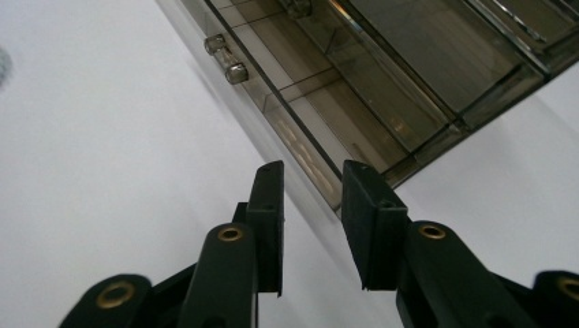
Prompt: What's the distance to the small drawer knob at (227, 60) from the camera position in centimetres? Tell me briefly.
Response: About 17.5 cm.

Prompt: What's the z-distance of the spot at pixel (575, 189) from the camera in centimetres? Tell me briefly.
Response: 21.1 cm or so.

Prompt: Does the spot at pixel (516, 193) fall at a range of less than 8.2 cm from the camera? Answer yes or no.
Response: No

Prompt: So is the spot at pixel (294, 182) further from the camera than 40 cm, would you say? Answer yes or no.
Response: No

